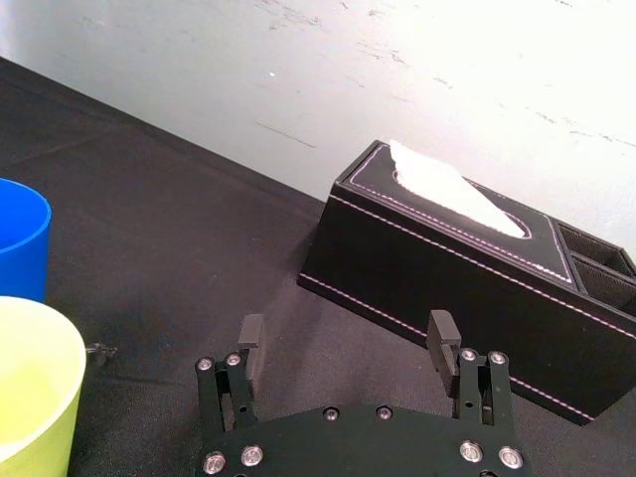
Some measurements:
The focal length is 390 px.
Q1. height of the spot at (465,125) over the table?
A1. 8.5cm

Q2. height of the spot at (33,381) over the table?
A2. 4.9cm

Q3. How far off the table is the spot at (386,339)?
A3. 0.0cm

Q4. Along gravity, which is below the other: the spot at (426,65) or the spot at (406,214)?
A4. the spot at (406,214)

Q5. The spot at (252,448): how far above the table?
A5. 10.3cm

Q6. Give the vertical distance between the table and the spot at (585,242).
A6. 8.8cm

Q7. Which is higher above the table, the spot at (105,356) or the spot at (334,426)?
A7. the spot at (334,426)

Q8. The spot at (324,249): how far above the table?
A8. 4.2cm

